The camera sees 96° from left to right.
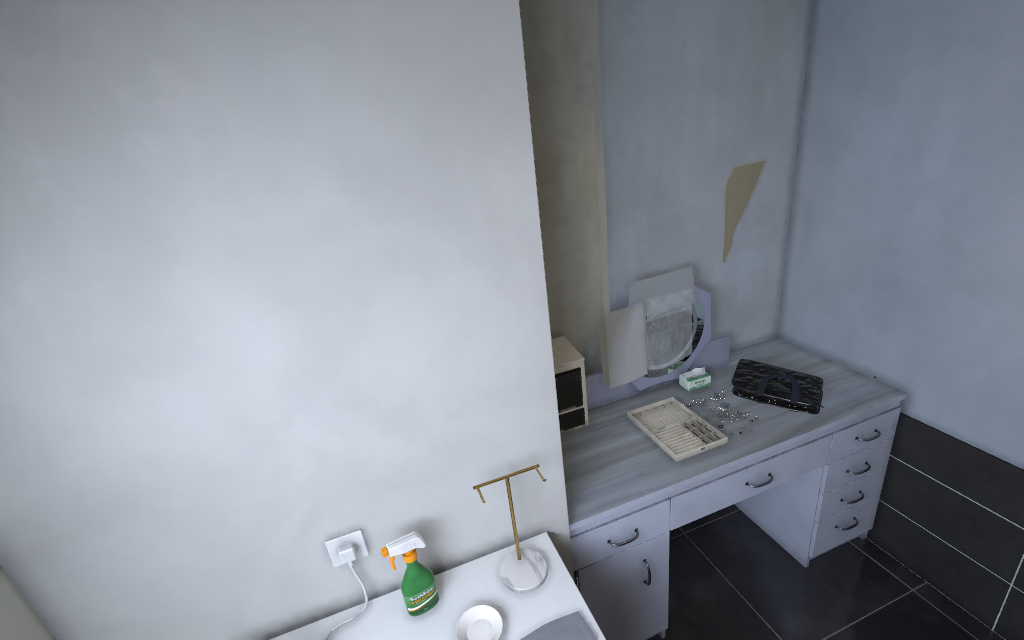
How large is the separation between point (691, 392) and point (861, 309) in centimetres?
73.9

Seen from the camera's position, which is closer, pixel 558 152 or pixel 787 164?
pixel 558 152

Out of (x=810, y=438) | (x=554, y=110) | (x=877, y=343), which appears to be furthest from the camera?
(x=877, y=343)

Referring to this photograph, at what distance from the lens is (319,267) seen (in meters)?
0.903

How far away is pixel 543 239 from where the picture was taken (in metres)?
1.708

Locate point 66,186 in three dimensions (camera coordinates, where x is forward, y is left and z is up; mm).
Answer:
(736, 702, 210)

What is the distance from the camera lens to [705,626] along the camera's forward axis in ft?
5.941

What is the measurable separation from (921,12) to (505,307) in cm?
164.9

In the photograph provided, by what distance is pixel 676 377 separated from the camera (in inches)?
78.83

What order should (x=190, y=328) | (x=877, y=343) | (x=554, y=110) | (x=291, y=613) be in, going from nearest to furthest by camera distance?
(x=190, y=328)
(x=291, y=613)
(x=554, y=110)
(x=877, y=343)

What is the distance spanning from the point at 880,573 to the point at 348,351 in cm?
230.3

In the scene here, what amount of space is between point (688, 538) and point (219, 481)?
1999mm

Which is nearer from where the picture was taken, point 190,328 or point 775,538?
point 190,328

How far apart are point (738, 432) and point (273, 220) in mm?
1609

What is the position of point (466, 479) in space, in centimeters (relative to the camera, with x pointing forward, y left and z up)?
(118.8, 11.6, -40.5)

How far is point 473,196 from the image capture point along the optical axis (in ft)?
3.144

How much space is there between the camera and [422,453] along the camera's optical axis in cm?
111.8

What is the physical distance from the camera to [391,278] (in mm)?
956

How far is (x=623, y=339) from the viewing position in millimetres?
1825

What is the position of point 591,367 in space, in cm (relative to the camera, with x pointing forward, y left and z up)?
(197.5, -33.6, -20.1)

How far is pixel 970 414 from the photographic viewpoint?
5.237ft

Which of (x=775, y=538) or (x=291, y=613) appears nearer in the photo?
(x=291, y=613)

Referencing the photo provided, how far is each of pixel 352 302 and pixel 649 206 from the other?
1.287 metres
